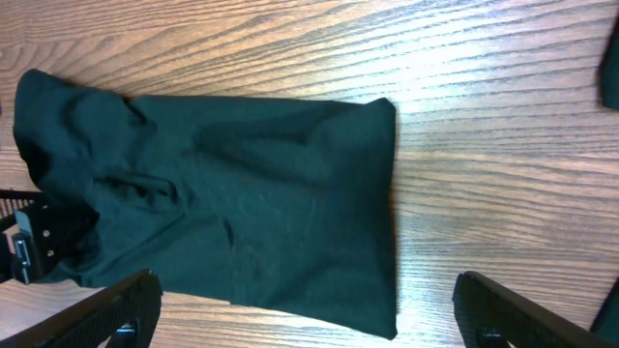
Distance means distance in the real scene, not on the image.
Judging from the image, how far is pixel column 313, row 34 from pixel column 165, row 287? No need to be exact.
32cm
Check which of pixel column 147, row 331 and pixel column 313, row 34 is farther from the camera.
pixel column 313, row 34
distance camera pixel column 161, row 77
No need to be exact.
32cm
Determine whether pixel column 111, row 230 is positioned at a distance of less than 60cm from the camera.
yep
How far is pixel column 246, row 173 from me, looking through this camera? No need to be exact.
29cm
From where the camera sits, does pixel column 165, row 287 lie nearer than pixel column 46, row 302?
yep
What's the as-the-crow-flies distance from pixel column 161, row 77 to pixel column 111, row 230? No need to be exact.
18cm
What distance is there between pixel column 46, row 302 and pixel column 246, row 173? No need to be exact.
41cm
